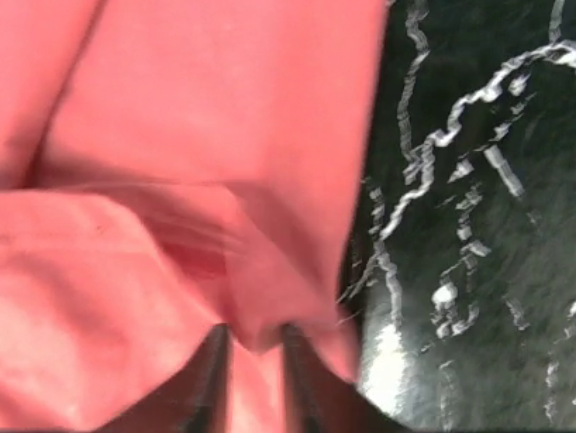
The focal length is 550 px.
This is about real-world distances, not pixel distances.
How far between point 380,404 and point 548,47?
12.9 cm

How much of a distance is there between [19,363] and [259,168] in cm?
11.7

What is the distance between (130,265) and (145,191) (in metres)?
0.026

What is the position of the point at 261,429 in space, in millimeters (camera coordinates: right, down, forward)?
(-9, 73, 184)

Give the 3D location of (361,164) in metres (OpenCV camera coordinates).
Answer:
(0.023, -0.017, 0.182)

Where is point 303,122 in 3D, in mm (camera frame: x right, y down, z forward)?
(5, -30, 180)

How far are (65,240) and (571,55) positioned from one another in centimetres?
16.9

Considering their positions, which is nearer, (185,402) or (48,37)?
(185,402)

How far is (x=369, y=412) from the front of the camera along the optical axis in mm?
85

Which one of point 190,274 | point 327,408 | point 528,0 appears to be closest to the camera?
point 327,408

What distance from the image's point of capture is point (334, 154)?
0.180 metres

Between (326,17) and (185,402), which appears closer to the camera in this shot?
(185,402)

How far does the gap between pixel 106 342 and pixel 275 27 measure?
4.80 inches

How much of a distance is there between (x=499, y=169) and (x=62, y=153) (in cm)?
14.8

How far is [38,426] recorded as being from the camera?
203mm

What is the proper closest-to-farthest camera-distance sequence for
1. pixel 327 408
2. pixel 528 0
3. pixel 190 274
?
pixel 327 408, pixel 528 0, pixel 190 274

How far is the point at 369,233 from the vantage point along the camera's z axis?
0.620 feet

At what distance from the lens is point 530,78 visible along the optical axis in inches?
6.67

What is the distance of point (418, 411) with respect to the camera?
198 mm

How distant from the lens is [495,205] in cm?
17.8

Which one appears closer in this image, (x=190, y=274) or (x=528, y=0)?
(x=528, y=0)

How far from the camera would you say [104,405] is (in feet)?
0.646

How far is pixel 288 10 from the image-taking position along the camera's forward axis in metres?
0.175
